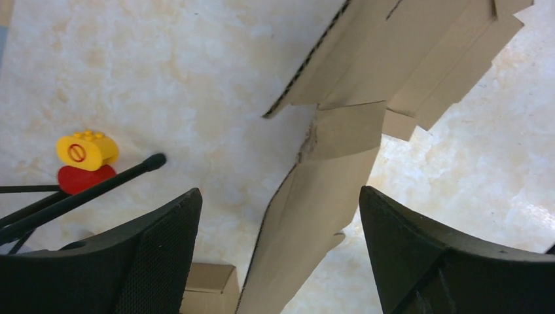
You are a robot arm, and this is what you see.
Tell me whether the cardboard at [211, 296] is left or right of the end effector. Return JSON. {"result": "left"}
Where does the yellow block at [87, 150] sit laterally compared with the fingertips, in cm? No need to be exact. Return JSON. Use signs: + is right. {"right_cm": -24}
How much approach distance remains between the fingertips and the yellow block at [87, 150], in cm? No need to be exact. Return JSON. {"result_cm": 15}
